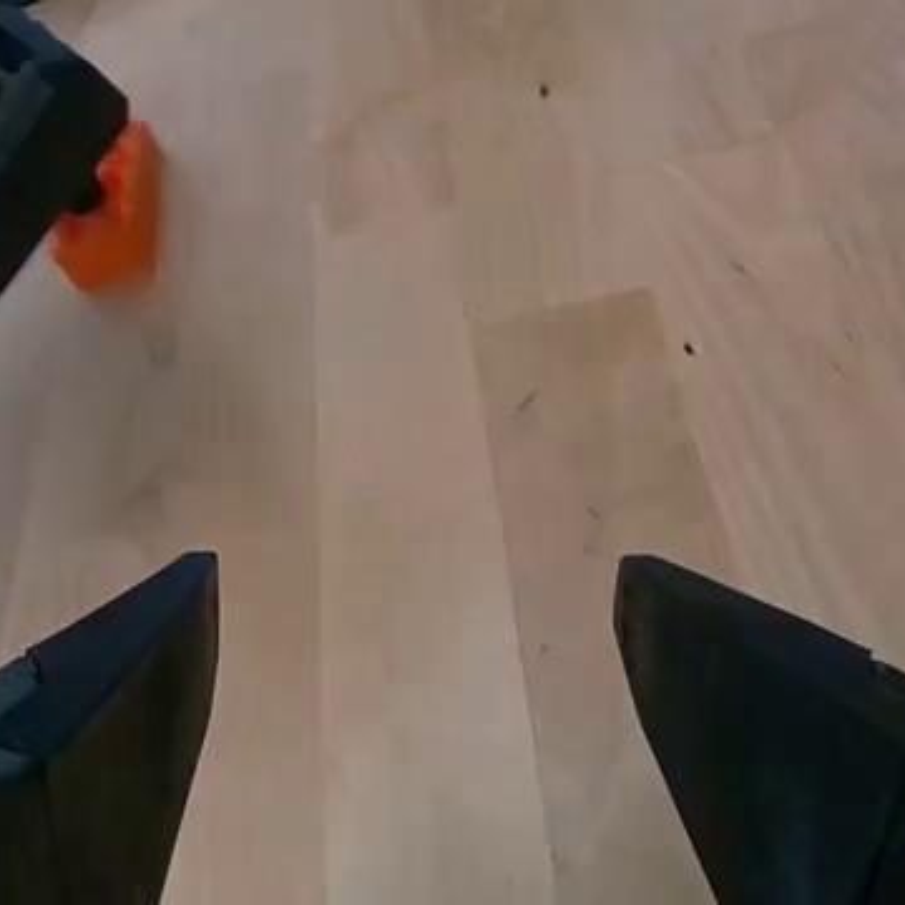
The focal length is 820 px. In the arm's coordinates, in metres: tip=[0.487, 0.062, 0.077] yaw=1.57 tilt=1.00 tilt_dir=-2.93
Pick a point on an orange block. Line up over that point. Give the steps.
Orange block: pixel (104, 240)
Spot straight below the gripper: (513, 755)
Offset right in the picture ≈ -0.114 m
Offset up in the picture ≈ 0.174 m
Picture right, in the arm's axes = (cos(yaw), sin(yaw)) = (cos(1.57), sin(1.57)) = (0.001, 1.000)
Picture up, in the arm's axes = (-sin(yaw), cos(yaw)) = (-1.000, 0.001)
Move = offset right × picture right + offset up × picture up = -0.114 × (0.001, 1.000) + 0.174 × (-1.000, 0.001) = (-0.174, -0.114) m
Goal = tip + move = (0.487, 0.062) + (-0.174, -0.114) = (0.313, -0.052) m
Distance to move = √((-0.174)² + (-0.114)²) = 0.208 m
Lined up to begin with (within 0.02 m)? 0.208 ≥ 0.02, so no
